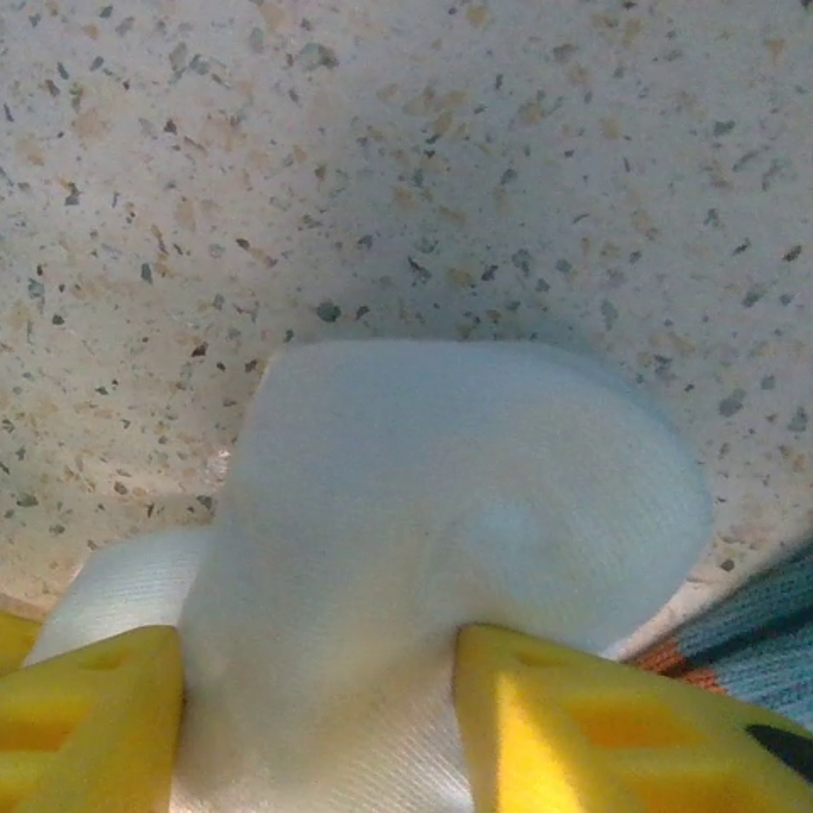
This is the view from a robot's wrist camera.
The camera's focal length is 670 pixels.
Input: For alignment with the grey-blue sock at pixel (781, 629), would you move the gripper left or right?
Output: That's right.
Input: Relative to my gripper, is the folded-over white sock at pixel (442, 492) on the left or the right?
Output: The folded-over white sock at pixel (442, 492)? right.
Input: Tell me how much farther the gripper must advance to line up with the grey-blue sock at pixel (781, 629).
Output: About 0.010 m, forward only.
Input: The folded-over white sock at pixel (442, 492): how far in front of the fingers, along the direction the hand points?
Output: I'd say 0.008 m.
Input: Does the robot need to move its hand up or down, as its camera sees things, to point at the folded-over white sock at pixel (442, 492)?
Output: Go up.
